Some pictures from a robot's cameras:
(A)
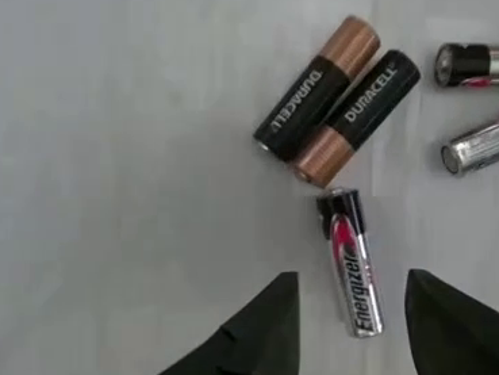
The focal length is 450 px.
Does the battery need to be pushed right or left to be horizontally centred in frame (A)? left
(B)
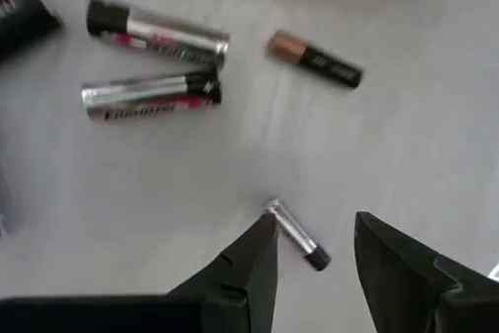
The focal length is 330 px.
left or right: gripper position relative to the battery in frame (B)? right
